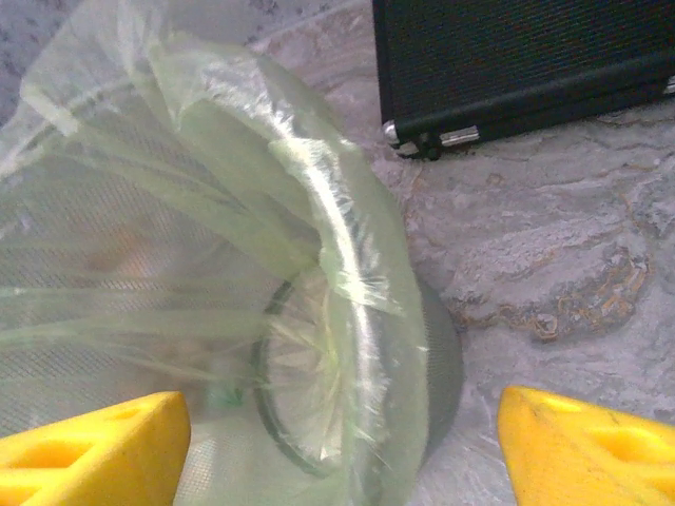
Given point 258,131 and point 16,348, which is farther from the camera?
point 16,348

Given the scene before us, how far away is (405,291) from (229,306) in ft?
0.82

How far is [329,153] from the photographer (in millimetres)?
119

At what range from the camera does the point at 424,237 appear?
40.0 cm

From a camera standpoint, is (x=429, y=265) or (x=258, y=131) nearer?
(x=258, y=131)

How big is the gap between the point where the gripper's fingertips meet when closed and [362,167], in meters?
0.07

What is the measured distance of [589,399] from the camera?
317 millimetres

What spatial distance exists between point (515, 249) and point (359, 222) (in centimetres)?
29.0

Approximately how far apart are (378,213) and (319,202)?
0.056 feet

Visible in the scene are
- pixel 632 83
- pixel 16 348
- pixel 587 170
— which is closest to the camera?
pixel 16 348

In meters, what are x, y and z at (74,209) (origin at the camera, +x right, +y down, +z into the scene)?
(-0.143, -0.024, 0.220)

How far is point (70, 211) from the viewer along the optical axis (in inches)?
8.65

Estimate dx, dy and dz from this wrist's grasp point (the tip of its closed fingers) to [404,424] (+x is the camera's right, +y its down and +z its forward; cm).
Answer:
(1.5, 0.8, 1.0)

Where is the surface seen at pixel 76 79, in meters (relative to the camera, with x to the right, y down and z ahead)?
(-0.121, -0.080, 0.188)

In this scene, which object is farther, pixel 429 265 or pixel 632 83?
pixel 429 265

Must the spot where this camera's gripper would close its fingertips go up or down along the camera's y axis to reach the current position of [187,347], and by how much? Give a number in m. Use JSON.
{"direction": "down", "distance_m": 0.037}

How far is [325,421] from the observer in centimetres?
39.8

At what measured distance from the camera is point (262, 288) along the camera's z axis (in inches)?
13.85

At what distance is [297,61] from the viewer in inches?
20.39

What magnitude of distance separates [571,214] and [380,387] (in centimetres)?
31.7

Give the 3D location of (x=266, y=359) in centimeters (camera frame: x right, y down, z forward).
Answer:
(-6.8, 9.9, 38.4)

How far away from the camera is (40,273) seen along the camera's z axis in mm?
219

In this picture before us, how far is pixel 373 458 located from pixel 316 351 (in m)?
0.29

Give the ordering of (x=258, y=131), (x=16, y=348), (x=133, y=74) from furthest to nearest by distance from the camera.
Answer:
(x=16, y=348) > (x=133, y=74) > (x=258, y=131)

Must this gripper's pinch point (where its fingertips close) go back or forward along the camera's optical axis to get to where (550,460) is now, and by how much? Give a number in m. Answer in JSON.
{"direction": "back", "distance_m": 0.021}

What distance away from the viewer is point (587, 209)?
1.128 feet

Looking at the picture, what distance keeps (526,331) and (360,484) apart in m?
0.29
